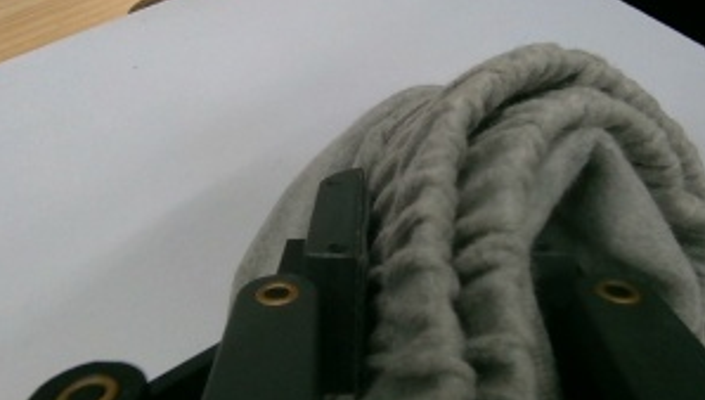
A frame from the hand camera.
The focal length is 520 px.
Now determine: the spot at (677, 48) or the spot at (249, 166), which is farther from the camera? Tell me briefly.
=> Farther: the spot at (677, 48)
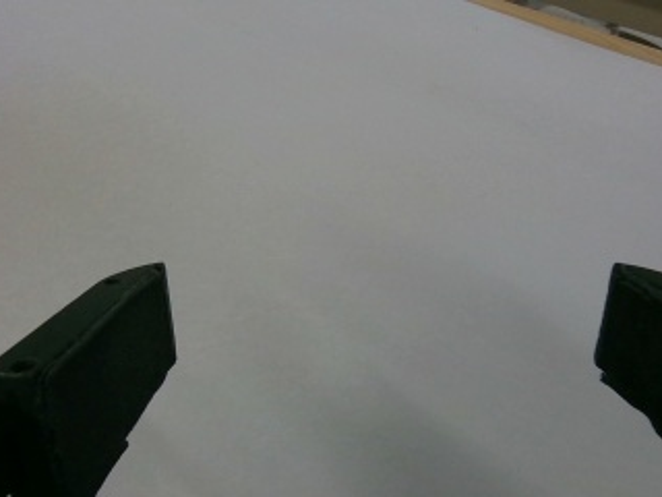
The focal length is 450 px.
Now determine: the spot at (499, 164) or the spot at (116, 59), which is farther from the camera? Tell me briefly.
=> Farther: the spot at (116, 59)
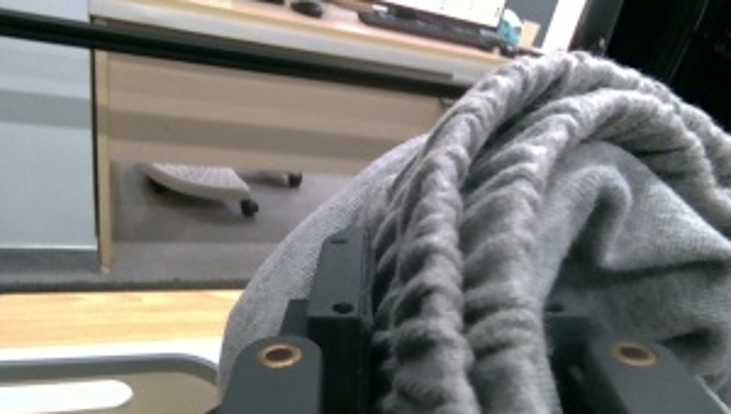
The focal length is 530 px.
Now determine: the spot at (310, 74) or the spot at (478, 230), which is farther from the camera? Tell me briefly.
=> Farther: the spot at (310, 74)
